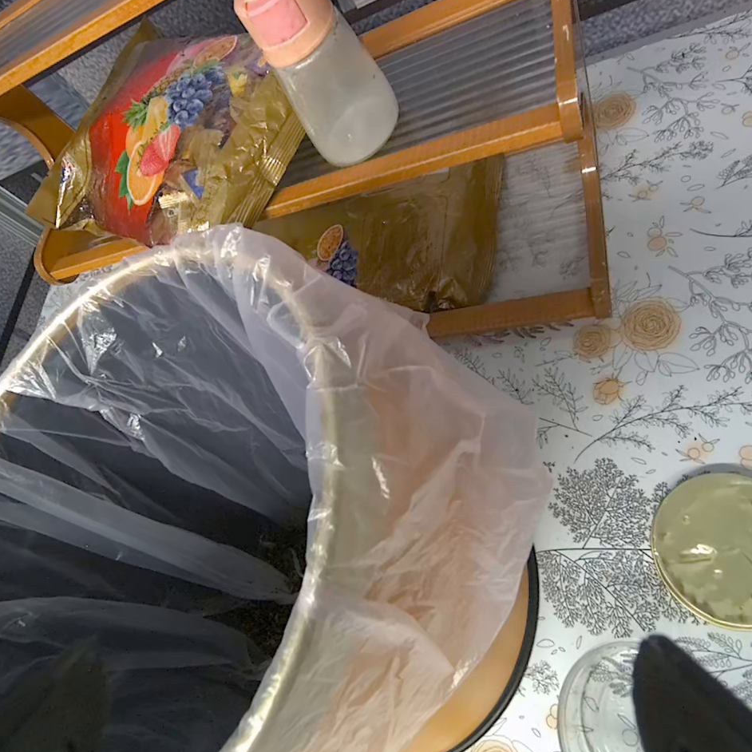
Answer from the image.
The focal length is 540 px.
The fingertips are 30.7 centimetres off the table.
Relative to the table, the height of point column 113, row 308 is 25.3 centimetres.
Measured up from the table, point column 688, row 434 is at 0.0 centimetres.
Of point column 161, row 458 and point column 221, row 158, point column 221, row 158 is higher.
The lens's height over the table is 40.4 centimetres.
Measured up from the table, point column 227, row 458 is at 12.5 centimetres.
